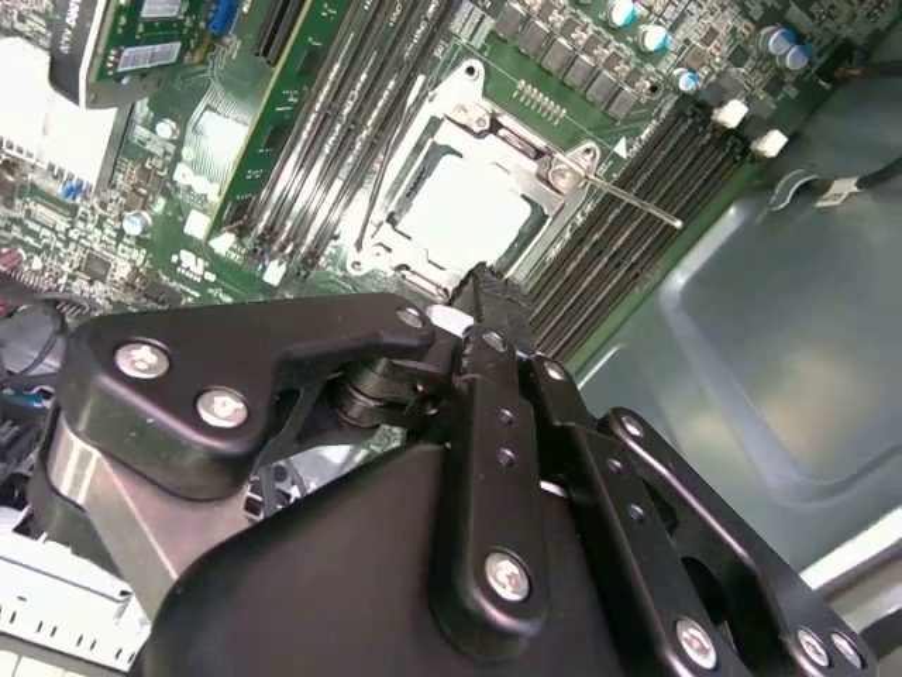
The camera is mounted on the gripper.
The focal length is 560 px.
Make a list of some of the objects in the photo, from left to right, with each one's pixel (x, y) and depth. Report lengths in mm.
- green motherboard: [281, 148], 219 mm
- black memory slot: [281, 19], 195 mm
- black memory slot: [564, 343], 267 mm
- black memory slot: [609, 222], 237 mm
- blue capacitor: [653, 38], 194 mm
- black memory slot: [665, 131], 215 mm
- black memory slot: [674, 188], 227 mm
- blue capacitor: [684, 79], 201 mm
- blue capacitor: [773, 40], 194 mm
- blue capacitor: [798, 57], 197 mm

